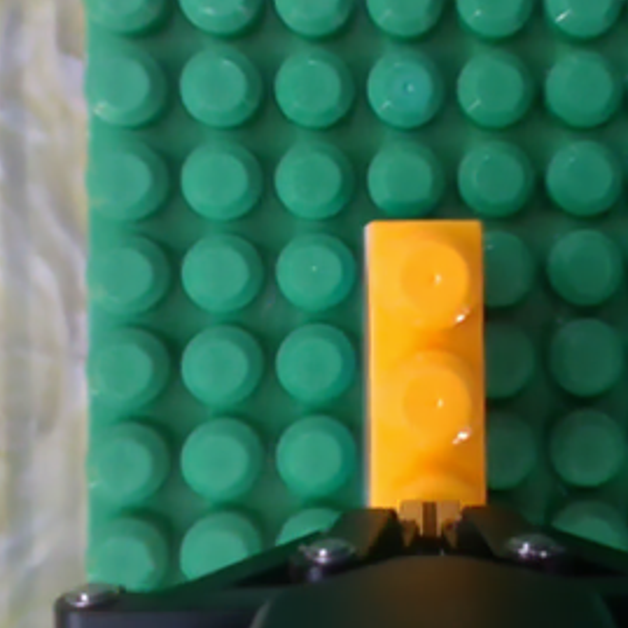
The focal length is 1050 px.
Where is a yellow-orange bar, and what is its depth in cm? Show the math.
Position in the image: (426, 257)
Endpoints: (367, 365), (482, 365)
Span in the image = 482 − 367 = 115 px
Actual span ≈ 3.1 cm
Distance from the camera = focal length × actual span ÷ span in the image = 1050 × 3.1 ÷ 115 = 28.3 cm
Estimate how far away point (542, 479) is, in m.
0.373
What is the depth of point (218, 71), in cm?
35.7
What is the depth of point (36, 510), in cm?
40.7
